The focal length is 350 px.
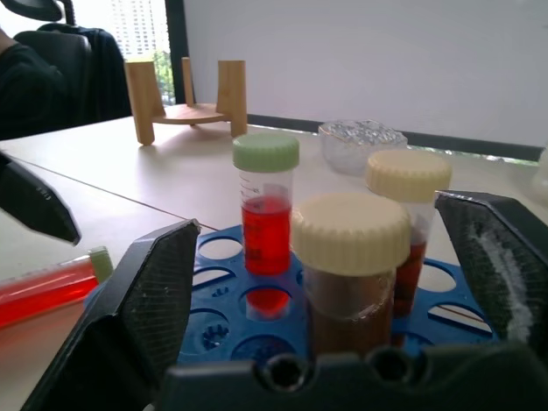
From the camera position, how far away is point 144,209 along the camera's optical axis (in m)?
0.35

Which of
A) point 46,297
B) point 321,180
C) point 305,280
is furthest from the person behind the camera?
point 321,180

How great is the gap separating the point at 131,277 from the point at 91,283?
0.18 meters

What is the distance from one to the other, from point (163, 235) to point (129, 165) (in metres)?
0.43

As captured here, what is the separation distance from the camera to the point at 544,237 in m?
0.07

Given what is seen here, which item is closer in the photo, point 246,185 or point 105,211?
point 246,185

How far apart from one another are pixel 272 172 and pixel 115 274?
0.10 metres

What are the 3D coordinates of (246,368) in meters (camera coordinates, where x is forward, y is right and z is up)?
(0.052, -0.004, -0.025)

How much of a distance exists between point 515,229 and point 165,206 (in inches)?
13.06

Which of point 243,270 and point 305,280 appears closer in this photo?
point 305,280

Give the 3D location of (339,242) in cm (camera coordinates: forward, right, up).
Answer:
(8.9, 1.7, -0.9)

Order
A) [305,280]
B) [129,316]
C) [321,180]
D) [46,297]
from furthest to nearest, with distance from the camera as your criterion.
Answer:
1. [321,180]
2. [46,297]
3. [305,280]
4. [129,316]

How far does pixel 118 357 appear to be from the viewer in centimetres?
6.1

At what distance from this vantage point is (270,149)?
0.16m

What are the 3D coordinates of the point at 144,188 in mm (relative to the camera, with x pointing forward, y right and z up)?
(400, -151, 19)

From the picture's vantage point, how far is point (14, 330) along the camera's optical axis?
0.633ft

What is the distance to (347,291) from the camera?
0.09 m

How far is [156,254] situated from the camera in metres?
0.07

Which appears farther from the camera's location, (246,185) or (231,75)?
(231,75)

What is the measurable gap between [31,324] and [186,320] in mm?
172

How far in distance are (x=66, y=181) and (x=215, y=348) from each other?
1.217ft

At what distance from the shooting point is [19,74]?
2.638 feet

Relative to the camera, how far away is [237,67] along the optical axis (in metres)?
0.57
